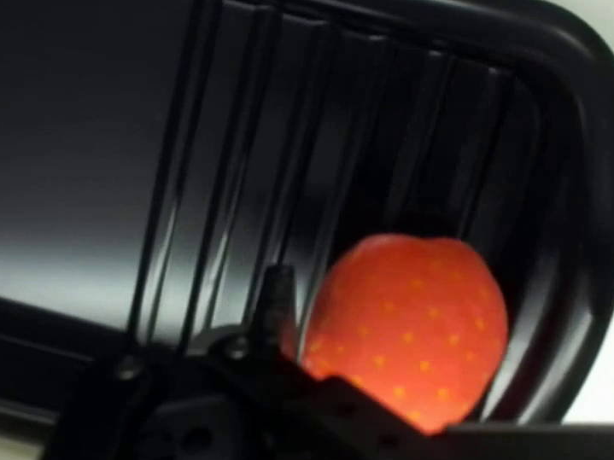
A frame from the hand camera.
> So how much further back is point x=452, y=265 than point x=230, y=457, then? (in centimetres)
3.7
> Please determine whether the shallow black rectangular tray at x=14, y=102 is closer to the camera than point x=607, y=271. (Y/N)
N.
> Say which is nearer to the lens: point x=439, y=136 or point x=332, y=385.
point x=332, y=385
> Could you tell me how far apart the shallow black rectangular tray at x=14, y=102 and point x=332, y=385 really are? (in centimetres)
14.6
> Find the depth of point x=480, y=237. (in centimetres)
18.5
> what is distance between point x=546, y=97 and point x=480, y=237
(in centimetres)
4.5
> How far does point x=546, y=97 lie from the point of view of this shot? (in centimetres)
16.3
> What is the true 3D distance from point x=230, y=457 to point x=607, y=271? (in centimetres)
10.0
